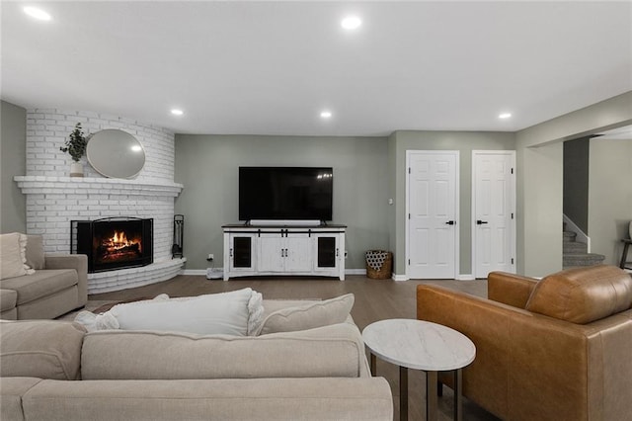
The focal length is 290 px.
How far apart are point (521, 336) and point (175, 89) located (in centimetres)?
353

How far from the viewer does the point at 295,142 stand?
201 inches

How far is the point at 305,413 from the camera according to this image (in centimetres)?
73

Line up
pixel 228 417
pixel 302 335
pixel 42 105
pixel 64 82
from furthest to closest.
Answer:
pixel 42 105, pixel 64 82, pixel 302 335, pixel 228 417

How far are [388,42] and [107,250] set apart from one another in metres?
4.36

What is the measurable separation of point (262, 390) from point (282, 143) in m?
4.67

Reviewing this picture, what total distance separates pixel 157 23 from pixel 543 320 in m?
2.83

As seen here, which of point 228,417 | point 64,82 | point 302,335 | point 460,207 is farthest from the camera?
point 460,207

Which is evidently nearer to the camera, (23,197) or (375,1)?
(375,1)

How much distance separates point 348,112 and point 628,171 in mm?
5677

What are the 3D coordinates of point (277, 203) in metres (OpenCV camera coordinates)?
(-0.65, -0.13, 4.95)

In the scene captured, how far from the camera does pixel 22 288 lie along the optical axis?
2570mm

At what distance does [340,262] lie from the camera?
473cm

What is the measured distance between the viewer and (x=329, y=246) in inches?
187

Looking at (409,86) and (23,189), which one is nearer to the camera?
(409,86)

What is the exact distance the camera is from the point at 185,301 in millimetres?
1159

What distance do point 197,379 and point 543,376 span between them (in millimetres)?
1456

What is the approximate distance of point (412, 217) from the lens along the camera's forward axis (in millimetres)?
4723

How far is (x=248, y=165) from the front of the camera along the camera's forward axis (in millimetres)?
5098

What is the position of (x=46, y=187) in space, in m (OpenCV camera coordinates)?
(-3.47, -0.30, 3.76)

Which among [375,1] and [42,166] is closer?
[375,1]

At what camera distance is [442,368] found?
120cm

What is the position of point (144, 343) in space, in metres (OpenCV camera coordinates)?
(-0.53, 0.41, 0.89)
